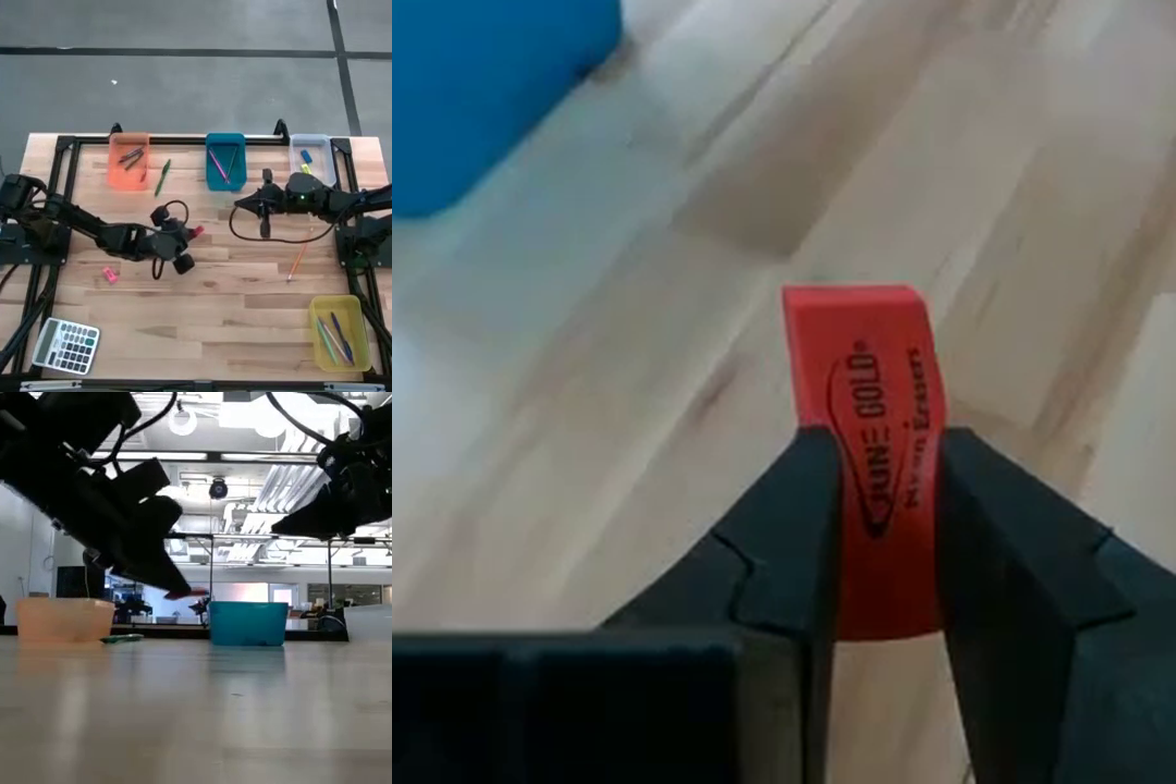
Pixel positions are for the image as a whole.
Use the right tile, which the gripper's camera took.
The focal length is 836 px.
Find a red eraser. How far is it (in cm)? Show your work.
Pixel: (863, 414)
Edge pixels: (854, 287), (904, 638)
Apparent size = sqrt((904 - 854)^2 + (638 - 287)^2) = 355 px
True size ≈ 4.7 cm
Distance from the camera = focal length * true size / apparent size = 836 * 4.7 / 355 = 11.1 cm
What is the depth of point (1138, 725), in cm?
5.1
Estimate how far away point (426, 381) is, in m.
0.210
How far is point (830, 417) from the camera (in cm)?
10.9
